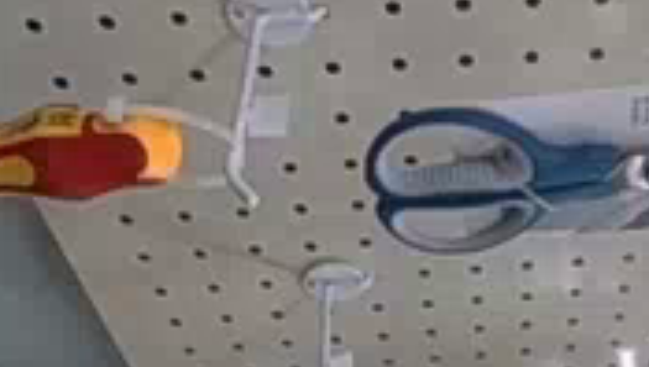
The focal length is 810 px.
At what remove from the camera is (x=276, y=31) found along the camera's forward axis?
34.4 cm

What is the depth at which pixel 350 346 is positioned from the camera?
50.7cm

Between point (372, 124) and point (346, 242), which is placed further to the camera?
point (346, 242)

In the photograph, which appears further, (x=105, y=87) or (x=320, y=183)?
(x=320, y=183)

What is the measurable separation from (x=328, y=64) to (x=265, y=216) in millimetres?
103

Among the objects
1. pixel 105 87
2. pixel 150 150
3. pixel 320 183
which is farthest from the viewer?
pixel 320 183

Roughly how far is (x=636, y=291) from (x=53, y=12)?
33.4 centimetres

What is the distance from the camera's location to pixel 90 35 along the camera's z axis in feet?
1.170

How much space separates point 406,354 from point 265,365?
0.087m

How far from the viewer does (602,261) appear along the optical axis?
0.437m

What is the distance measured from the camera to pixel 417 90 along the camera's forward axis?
1.185 feet

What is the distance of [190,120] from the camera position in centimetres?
27.7

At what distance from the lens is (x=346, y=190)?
0.410m

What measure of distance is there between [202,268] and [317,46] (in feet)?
0.539

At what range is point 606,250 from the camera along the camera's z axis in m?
0.429

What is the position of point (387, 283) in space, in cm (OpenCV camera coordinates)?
(3.7, 5.7, 46.1)

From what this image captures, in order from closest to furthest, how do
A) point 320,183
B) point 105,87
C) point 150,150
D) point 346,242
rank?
point 150,150
point 105,87
point 320,183
point 346,242

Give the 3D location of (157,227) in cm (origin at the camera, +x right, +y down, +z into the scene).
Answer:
(-8.1, 2.2, 43.9)

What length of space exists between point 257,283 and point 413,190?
0.114 metres

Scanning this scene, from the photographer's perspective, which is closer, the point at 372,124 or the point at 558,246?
the point at 372,124

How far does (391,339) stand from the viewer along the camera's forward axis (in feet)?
1.643

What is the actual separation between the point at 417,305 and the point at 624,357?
0.493ft

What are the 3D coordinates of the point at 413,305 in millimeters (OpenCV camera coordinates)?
(53, 72, 475)
